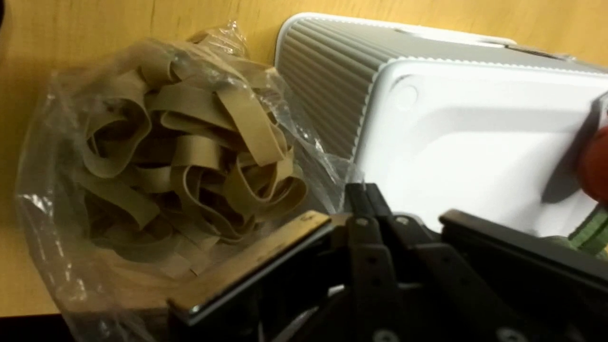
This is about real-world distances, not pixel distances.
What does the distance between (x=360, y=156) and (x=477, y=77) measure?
0.079m

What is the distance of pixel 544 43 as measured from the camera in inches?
15.75

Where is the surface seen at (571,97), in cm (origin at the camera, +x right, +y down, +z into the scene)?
(17.6, -4.8, 22.8)

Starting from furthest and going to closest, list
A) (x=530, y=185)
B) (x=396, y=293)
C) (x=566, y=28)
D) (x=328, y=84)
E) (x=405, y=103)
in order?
(x=566, y=28) → (x=530, y=185) → (x=328, y=84) → (x=405, y=103) → (x=396, y=293)

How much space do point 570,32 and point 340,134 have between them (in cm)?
37.3

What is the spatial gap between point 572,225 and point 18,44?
18.58 inches

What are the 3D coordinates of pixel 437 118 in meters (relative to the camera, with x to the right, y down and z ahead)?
(0.078, -0.031, 0.201)

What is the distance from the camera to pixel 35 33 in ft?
0.820

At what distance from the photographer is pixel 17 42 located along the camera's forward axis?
249 millimetres

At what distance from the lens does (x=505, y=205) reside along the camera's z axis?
27.4 cm

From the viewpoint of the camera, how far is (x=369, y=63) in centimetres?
18.8

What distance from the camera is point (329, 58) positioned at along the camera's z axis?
224 millimetres

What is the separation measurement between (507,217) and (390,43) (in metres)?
0.173

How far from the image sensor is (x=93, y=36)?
261mm

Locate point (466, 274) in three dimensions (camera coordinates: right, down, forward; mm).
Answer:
(42, 26, 89)

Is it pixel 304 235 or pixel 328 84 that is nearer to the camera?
pixel 304 235

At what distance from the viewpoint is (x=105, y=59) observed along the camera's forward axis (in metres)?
0.257

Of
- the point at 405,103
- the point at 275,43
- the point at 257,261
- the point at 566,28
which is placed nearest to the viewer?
the point at 257,261

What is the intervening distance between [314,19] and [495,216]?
0.717 ft

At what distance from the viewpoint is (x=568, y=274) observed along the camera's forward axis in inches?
3.75

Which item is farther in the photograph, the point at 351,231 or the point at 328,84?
the point at 328,84

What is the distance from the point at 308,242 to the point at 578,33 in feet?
1.556
